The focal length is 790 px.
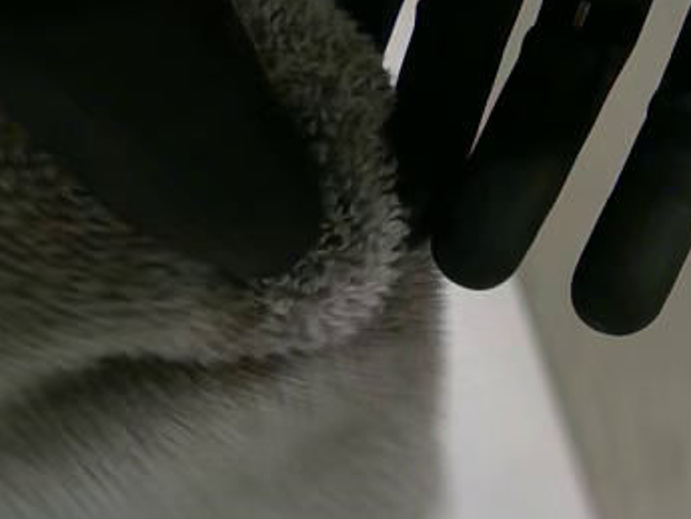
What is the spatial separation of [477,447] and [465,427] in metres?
0.015

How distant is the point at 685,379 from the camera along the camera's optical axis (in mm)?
606

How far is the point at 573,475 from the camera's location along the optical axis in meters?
0.561

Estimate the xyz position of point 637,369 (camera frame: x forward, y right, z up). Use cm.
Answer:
(62.6, 23.7, -8.9)

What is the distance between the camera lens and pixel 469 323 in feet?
1.592

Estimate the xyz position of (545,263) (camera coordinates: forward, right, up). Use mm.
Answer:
(678, 173, -4)

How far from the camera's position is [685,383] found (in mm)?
606

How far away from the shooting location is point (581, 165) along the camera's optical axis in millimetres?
672

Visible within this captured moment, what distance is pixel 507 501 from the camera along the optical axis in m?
0.425

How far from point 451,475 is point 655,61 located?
0.440m

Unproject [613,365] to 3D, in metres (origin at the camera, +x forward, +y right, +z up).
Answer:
(0.636, 0.220, -0.087)

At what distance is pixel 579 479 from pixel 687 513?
0.325 ft

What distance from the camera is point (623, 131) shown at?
0.660 meters

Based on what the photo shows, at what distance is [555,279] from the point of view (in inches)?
26.41

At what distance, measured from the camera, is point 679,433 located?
60.3 cm
